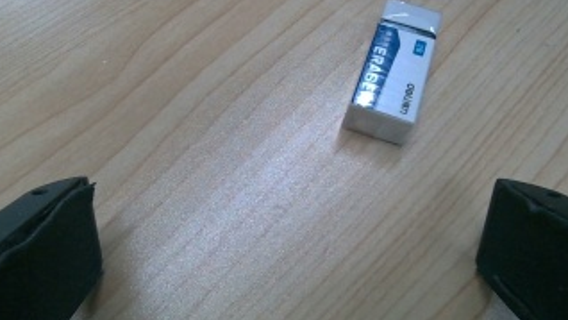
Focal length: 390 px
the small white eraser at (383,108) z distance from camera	0.100 m
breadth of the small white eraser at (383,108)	0.017 m
